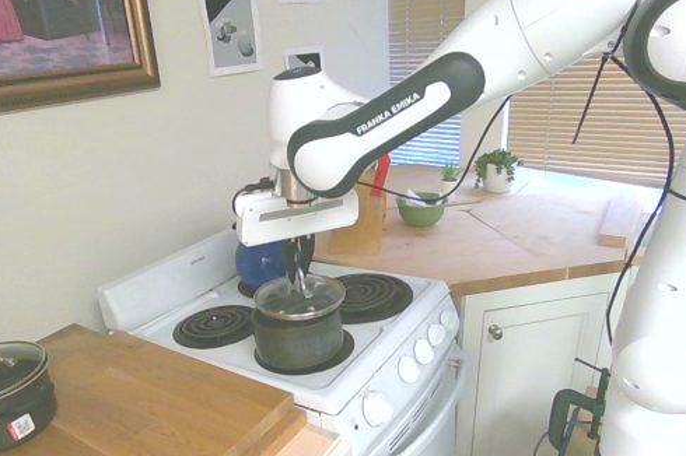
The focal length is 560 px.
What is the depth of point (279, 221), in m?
0.860
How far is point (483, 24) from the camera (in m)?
0.587
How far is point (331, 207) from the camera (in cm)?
88.5
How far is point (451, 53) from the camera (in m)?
0.591
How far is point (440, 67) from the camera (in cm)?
59.1
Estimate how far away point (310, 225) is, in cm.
88.5
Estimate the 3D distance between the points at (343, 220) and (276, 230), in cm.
11.5
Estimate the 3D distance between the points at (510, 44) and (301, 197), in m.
0.351
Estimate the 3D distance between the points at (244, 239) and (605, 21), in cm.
53.1
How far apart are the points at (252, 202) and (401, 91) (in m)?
0.301
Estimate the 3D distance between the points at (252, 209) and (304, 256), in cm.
13.8
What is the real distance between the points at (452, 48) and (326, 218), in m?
0.354
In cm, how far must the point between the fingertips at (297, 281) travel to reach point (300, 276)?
1.5
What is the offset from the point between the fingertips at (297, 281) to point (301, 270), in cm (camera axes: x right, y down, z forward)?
0.7, -1.9, -2.4
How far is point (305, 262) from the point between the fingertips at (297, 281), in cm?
4.7
